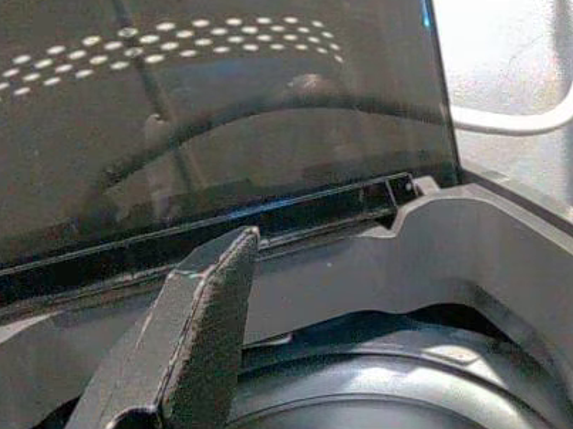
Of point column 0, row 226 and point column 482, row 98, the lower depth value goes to point column 0, row 226.
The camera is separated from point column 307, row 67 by 0.425m.
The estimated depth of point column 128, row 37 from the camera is 0.397m.
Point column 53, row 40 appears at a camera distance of 0.388m.
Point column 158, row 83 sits 0.411m from the camera.
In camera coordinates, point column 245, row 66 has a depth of 0.419m.
